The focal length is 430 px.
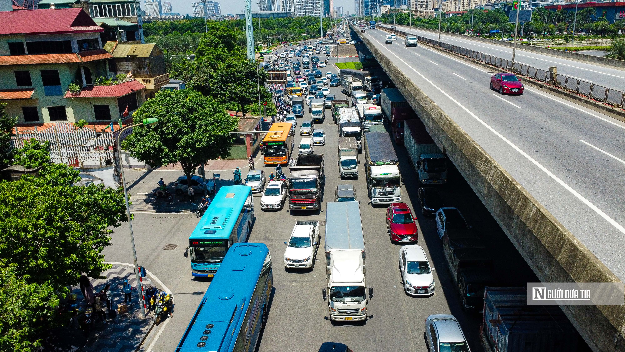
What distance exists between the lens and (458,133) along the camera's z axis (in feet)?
63.4

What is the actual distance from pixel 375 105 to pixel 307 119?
938 cm

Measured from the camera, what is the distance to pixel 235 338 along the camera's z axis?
13.9m

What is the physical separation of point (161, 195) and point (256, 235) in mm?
10451

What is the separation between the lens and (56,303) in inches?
491

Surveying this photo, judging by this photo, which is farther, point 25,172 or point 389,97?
point 389,97

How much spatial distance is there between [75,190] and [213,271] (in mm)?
7279

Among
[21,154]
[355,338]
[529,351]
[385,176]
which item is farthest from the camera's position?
[385,176]

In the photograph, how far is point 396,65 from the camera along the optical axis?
152 feet

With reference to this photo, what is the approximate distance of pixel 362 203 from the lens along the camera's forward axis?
101 ft

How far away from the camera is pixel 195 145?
2908 centimetres

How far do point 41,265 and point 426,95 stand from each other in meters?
24.2

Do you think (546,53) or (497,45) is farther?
(497,45)

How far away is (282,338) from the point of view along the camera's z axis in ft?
57.2

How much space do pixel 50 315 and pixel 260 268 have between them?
24.5ft

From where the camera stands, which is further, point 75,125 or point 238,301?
point 75,125

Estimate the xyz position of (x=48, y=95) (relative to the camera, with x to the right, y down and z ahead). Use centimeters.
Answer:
(-2649, -811, 4350)

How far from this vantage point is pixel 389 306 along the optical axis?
19.3m

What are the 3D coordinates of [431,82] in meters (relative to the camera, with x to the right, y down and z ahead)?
(9.62, -7.57, 35.16)

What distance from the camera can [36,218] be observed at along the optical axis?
543 inches

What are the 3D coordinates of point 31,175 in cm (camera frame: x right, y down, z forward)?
(-1149, -2, 1777)

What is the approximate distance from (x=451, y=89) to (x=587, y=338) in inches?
983

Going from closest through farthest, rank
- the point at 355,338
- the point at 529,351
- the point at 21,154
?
1. the point at 529,351
2. the point at 355,338
3. the point at 21,154
